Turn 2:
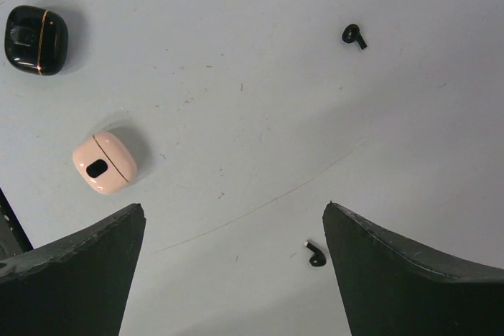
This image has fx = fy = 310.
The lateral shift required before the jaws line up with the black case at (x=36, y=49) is 0.161 m to the left.
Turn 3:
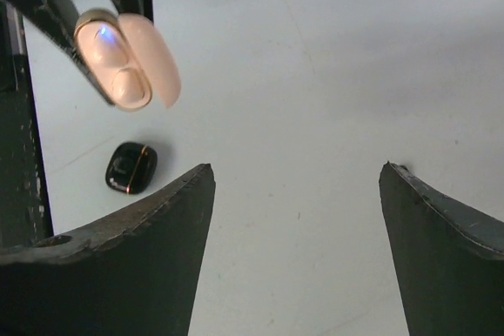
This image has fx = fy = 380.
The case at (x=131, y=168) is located 0.280 m from the end effector's fingertips.
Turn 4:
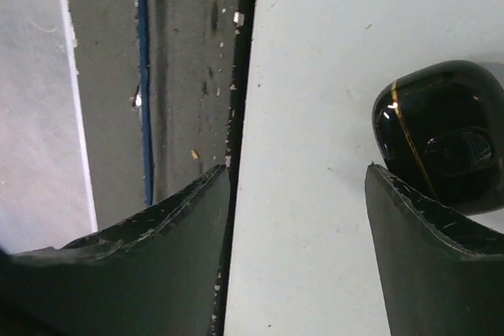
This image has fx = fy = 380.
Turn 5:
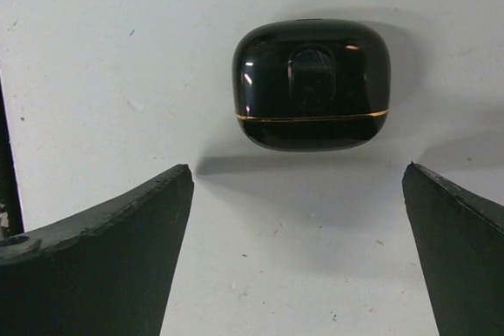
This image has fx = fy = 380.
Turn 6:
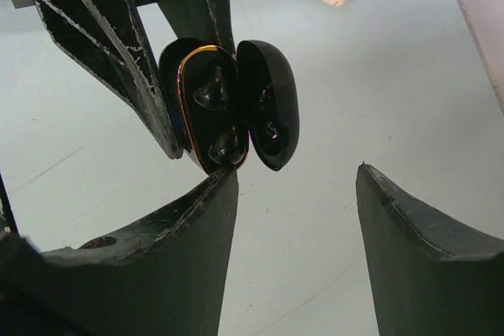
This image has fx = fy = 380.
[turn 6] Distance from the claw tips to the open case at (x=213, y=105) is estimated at 0.043 m.
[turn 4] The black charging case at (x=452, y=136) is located 0.060 m from the end effector's fingertips.
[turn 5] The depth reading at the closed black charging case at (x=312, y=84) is 0.115 m.
